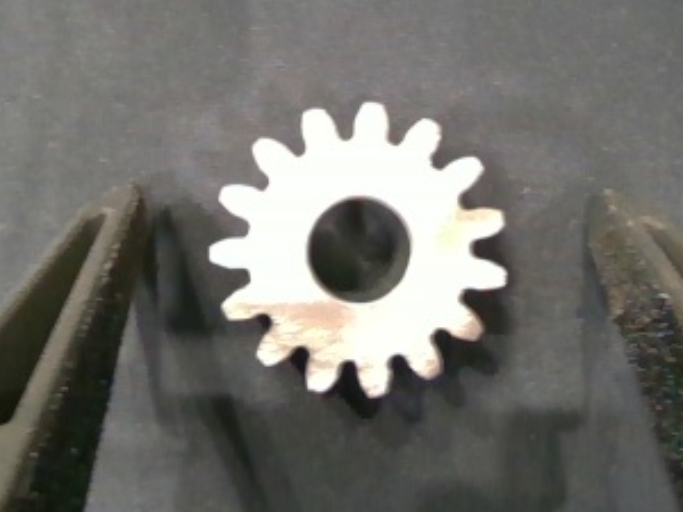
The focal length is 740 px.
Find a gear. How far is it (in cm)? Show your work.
Location: (349, 331)
Edge pixels: (210, 256), (469, 246)
Span in pixels = √((469 − 210)² + (256 − 246)²) = 259 px
Actual span ≈ 3.7 cm
Distance = focal length × actual span / span in pixels = 740 × 3.7 / 259 = 10.6 cm
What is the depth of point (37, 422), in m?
0.075
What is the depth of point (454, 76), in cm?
13.1
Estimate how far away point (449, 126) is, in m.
0.131
